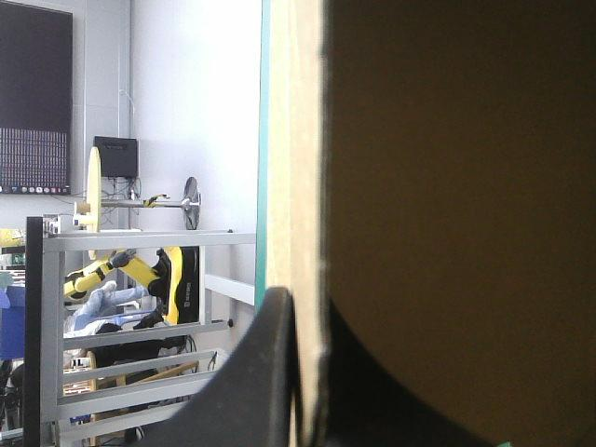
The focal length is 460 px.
Checking: how far is the surface at (71, 47) from my camera right now in metres?
3.90

Give me the depth of the surface at (107, 51). [metres]
4.03

What's the distance from my viewpoint to the surface at (76, 130) in metres?
3.90

Could you estimate how far the surface at (104, 93) is from the camera in metres?
4.01

How far back from the lens is the surface at (211, 405) in metres?
0.07

What depth would a depth sensor at the camera report for the surface at (91, 111) in metres?
3.96

